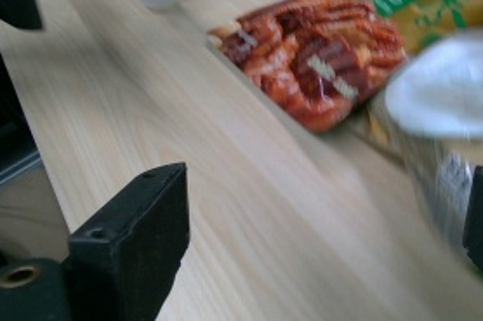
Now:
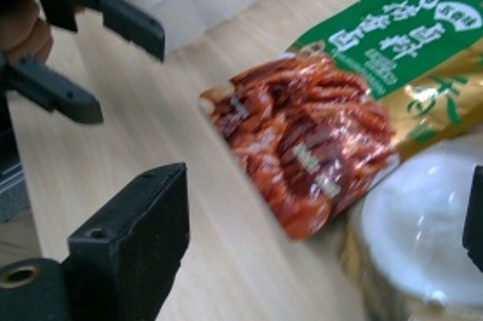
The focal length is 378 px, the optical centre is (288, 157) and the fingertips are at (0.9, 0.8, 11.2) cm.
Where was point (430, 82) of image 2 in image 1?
[434, 0]
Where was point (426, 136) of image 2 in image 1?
[437, 40]
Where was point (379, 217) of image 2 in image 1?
[403, 94]
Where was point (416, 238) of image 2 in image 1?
[444, 99]
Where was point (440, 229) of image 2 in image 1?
[467, 92]
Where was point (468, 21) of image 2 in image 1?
out of view
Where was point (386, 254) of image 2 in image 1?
[415, 115]
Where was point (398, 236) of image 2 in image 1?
[426, 101]
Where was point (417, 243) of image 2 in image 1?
[447, 102]
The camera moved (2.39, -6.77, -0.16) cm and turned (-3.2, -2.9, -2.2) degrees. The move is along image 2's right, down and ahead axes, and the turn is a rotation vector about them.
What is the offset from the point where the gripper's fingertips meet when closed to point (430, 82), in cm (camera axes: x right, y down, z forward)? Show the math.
In image 1: (434, 0)
Lens distortion: small
Without the rotation = (434, 0) rotated by (3.2, 2.9, 2.2) degrees = (467, -23)
Parallax in y = -23 - 82 = -105 px
Pixels from centre = -23 - 157 = -180 px
Depth = (focal length * move down - pixels from centre * move ahead) / parallax = (378 * (-6.77) - (-180) * (-0.16)) / (-105) = (-2559.06 - 28.8) / (-105) = -2587.86 / (-105) = 24.6 cm
Right of the camera = (x - centre x) * depth / focal length = (430 - 288) * 24.6 / 378 = 9.2 cm
Down from the camera = (y - centre y) * depth / focal length = (82 - 157) * 24.6 / 378 = -4.9 cm
Offset = (right, down, depth) - fingertips = (9.2, -4.9, 24.6) - (0.9, 0.8, 11.2) = (8.3, -5.7, 13.4) cm
Is that point where the fingertips would close? no
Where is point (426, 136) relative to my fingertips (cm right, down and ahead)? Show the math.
In image 1: (437, 40)
Lens distortion: small
Without the rotation = (437, 40) rotated by (3.2, 2.9, 2.2) degrees = (468, 20)
Parallax in y = 20 - 136 = -116 px
Pixels from centre = 20 - 157 = -137 px
Depth = (focal length * move down - pixels from centre * move ahead) / parallax = (378 * (-6.77) - (-137) * (-0.16)) / (-116) = (-2559.06 - 21.92) / (-116) = -2580.98 / (-116) = 22.2 cm
Right of the camera = (x - centre x) * depth / focal length = (426 - 288) * 22.2 / 378 = 8.1 cm
Down from the camera = (y - centre y) * depth / focal length = (136 - 157) * 22.2 / 378 = -1.2 cm
Offset = (right, down, depth) - fingertips = (8.1, -1.2, 22.2) - (0.9, 0.8, 11.2) = (7.2, -2.0, 11.0) cm
Is that point where the fingertips would close? no
